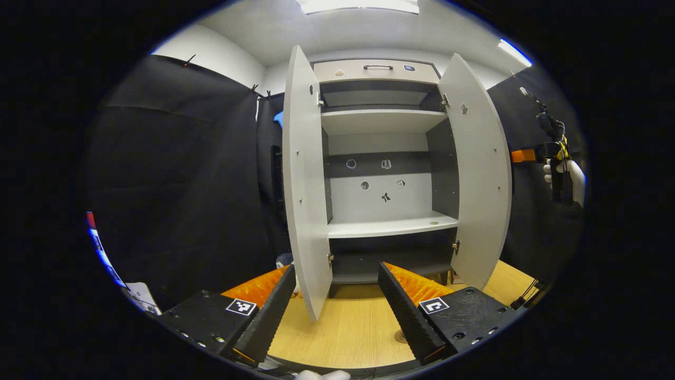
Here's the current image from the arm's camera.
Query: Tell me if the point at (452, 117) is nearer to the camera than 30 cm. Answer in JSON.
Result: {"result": false}
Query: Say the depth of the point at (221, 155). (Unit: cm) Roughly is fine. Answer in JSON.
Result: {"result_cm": 75}
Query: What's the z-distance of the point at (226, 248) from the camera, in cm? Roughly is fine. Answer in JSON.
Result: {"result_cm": 74}
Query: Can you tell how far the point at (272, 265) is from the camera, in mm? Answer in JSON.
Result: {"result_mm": 1014}
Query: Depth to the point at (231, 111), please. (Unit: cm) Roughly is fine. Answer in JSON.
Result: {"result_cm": 76}
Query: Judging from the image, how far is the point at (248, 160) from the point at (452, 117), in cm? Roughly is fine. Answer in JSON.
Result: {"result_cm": 106}
